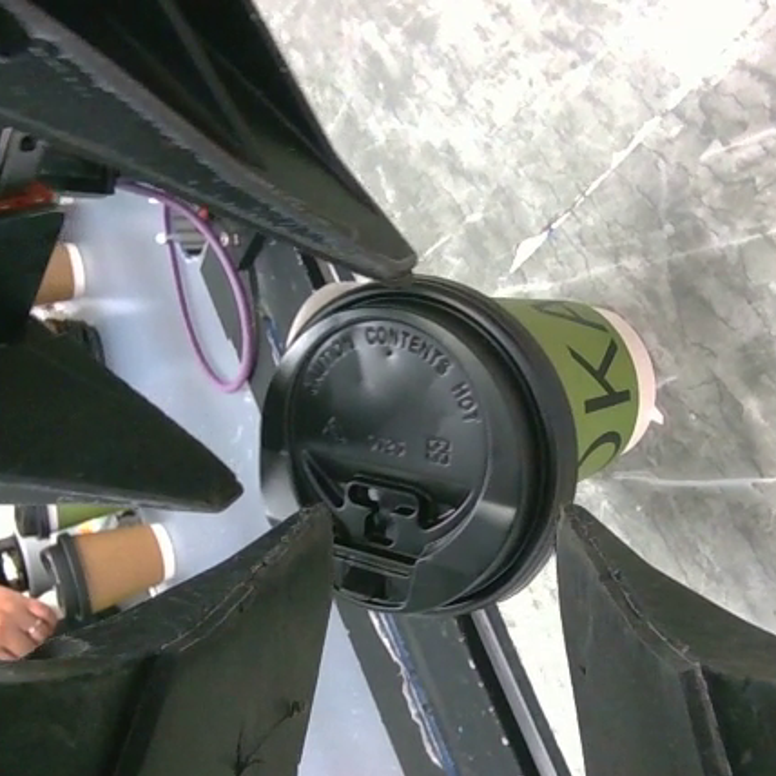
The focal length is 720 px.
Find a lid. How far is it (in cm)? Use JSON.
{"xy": [416, 416], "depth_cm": 17.3}
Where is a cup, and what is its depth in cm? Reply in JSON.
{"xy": [98, 570], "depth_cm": 68.3}
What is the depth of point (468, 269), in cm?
32.4
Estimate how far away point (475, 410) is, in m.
0.165
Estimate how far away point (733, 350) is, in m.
0.233
